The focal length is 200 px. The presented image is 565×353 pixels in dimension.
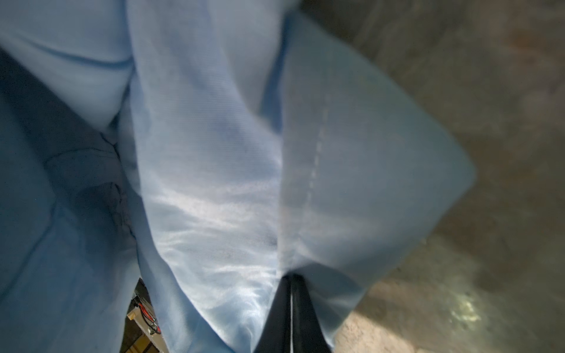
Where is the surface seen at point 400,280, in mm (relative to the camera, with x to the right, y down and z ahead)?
(39, 35, 69)

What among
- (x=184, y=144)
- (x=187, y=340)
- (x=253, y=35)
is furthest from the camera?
(x=187, y=340)

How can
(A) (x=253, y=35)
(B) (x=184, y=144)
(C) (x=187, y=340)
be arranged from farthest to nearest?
(C) (x=187, y=340), (B) (x=184, y=144), (A) (x=253, y=35)

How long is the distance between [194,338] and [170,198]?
104 millimetres

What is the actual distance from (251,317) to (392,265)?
8.7 centimetres

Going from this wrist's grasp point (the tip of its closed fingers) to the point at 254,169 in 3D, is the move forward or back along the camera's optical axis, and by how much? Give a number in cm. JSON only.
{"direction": "back", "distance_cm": 2.5}

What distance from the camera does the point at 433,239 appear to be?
0.060m

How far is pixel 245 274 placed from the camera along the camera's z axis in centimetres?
9.8

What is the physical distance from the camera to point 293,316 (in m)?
0.071

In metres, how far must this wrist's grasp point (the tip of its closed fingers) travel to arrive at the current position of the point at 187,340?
0.094

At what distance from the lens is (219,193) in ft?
0.252

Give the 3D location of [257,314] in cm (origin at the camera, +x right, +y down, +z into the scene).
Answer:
(-1.8, 7.3, 11.0)

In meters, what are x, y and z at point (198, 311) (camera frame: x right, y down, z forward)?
(-0.058, 0.081, 0.124)

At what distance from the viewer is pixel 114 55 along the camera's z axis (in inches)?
2.72

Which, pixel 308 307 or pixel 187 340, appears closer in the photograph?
pixel 308 307

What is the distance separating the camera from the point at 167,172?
3.11 inches

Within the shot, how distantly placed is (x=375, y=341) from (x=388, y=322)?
16 millimetres

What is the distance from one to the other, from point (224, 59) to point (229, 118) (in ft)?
0.050

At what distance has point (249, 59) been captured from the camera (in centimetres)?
5.2

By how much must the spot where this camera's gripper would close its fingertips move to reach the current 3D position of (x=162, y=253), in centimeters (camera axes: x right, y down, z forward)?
(-6.9, -1.0, 1.3)

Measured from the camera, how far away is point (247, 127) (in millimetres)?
62

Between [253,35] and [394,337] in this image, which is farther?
[394,337]

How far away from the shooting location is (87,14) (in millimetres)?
63

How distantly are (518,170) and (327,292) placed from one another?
0.235 feet

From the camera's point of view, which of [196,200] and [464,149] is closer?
[464,149]

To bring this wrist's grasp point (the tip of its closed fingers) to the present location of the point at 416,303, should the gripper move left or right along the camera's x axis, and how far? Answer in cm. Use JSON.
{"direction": "right", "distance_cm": 4.4}

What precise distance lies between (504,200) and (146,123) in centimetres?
11.2
